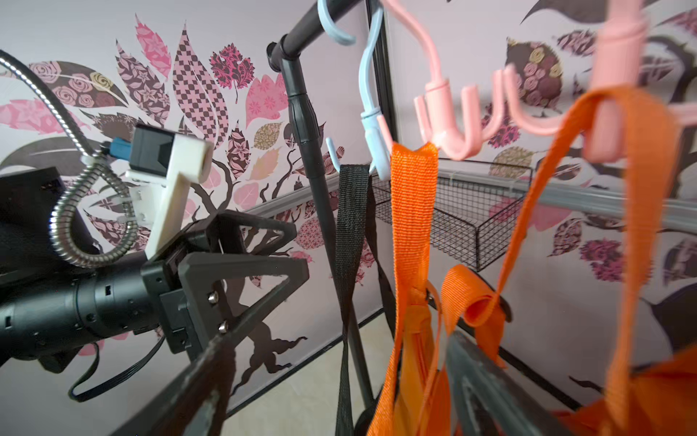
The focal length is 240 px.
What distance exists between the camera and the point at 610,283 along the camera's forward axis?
16.55 inches

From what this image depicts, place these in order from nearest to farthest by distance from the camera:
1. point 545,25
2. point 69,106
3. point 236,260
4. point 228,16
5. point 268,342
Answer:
point 236,260
point 545,25
point 69,106
point 228,16
point 268,342

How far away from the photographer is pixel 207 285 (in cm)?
15.3

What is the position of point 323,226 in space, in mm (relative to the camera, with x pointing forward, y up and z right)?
(336, -21, -23)

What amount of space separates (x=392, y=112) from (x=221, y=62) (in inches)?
17.21

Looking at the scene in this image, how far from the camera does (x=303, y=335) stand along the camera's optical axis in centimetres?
75.3

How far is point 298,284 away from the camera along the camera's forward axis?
0.608ft

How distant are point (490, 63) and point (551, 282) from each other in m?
0.423

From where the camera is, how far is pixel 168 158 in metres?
0.175

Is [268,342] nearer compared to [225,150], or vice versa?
[225,150]

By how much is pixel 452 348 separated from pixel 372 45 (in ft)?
0.566

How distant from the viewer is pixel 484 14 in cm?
43.3

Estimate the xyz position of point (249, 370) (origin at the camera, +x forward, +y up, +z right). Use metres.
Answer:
(0.693, -0.426, -0.255)

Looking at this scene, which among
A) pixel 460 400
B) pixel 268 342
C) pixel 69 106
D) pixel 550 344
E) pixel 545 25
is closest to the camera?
pixel 460 400

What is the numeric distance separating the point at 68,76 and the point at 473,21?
2.340 feet

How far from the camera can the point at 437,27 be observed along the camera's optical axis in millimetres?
511

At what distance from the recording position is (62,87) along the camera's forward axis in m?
0.405

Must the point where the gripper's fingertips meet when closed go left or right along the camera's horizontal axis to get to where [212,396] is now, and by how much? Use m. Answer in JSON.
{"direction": "left", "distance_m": 0.043}

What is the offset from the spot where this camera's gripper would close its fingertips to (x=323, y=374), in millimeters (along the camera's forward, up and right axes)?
(568, -367, -46)

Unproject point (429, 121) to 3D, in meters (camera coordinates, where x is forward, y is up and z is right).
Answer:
(0.142, 0.048, 0.052)

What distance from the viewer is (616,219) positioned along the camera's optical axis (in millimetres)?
386

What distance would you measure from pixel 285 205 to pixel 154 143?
0.438 m

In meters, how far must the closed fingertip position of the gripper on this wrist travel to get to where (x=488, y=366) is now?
0.050

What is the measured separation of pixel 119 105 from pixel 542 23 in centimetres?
72.3

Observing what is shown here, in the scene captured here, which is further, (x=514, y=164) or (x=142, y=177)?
(x=514, y=164)

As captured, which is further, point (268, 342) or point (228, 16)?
point (268, 342)

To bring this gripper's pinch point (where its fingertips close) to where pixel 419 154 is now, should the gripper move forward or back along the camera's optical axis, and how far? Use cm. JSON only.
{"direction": "forward", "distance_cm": 3.7}
